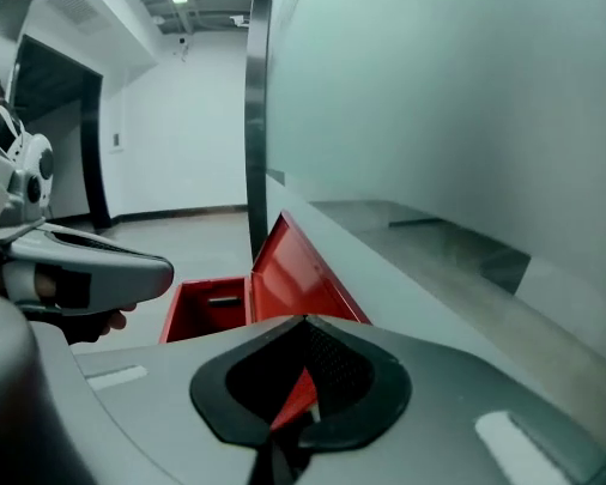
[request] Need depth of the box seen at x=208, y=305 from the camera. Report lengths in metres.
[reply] 0.43
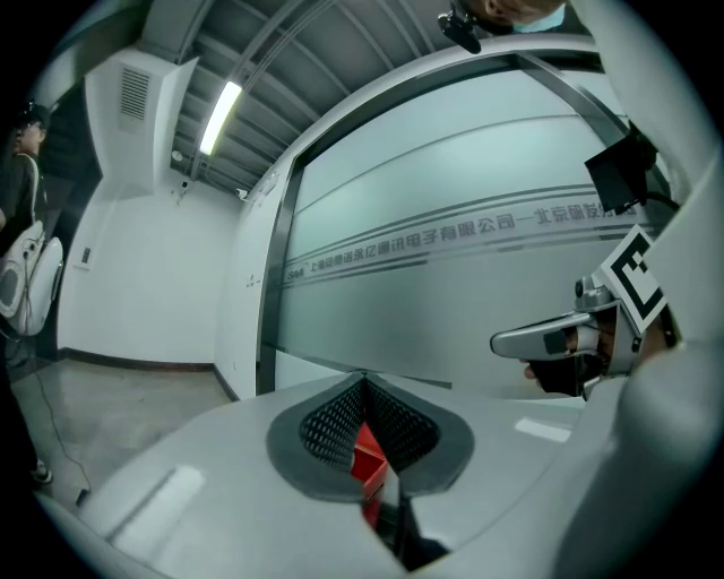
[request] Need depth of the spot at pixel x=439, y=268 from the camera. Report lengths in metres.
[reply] 0.54
